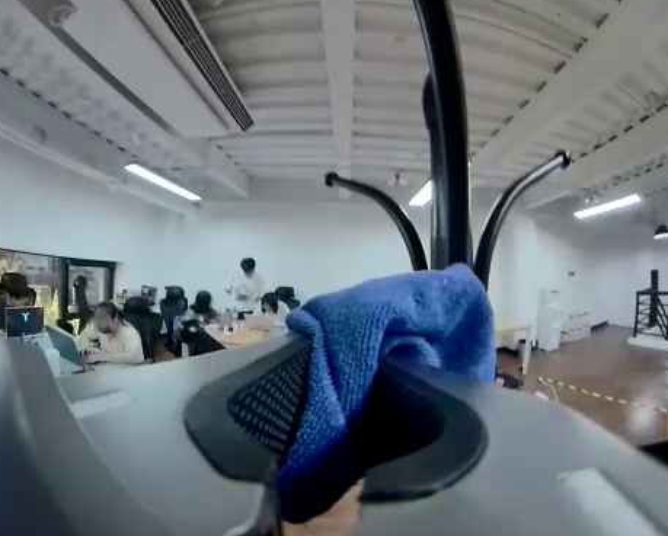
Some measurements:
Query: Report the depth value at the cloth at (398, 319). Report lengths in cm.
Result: Around 9.5 centimetres.
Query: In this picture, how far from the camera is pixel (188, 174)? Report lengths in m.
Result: The camera is 2.855 metres from pixel (188, 174).
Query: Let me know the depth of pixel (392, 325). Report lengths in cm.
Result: Somewhere near 9.5 centimetres.
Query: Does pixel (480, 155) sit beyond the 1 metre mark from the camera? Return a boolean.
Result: True
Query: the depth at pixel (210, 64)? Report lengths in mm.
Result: Somewhere near 855 millimetres.
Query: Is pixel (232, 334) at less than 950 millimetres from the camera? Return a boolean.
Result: False
